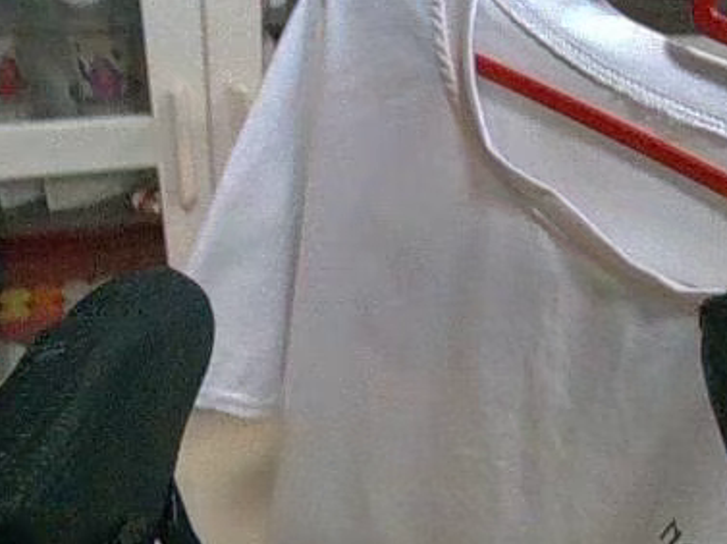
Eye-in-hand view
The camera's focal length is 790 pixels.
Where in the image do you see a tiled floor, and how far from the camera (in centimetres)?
Not found.
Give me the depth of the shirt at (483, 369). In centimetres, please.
38.8cm.
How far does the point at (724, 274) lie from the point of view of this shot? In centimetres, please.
26.6cm.
